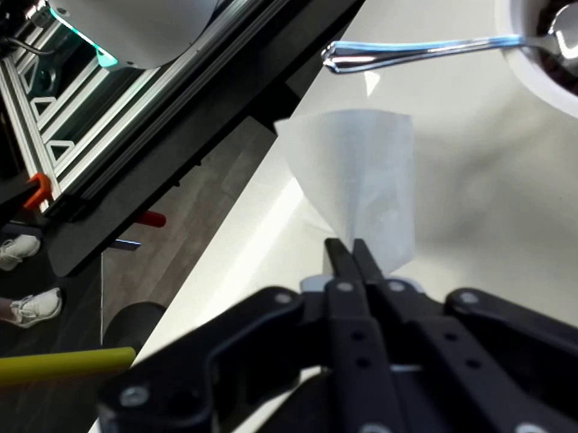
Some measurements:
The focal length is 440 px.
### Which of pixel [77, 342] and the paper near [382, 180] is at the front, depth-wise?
paper near [382, 180]

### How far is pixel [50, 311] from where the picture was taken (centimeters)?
172.0

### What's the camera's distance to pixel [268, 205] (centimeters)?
34.9

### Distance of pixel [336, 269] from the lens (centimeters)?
14.2

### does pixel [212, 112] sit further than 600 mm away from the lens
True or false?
false

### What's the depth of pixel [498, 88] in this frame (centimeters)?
28.9

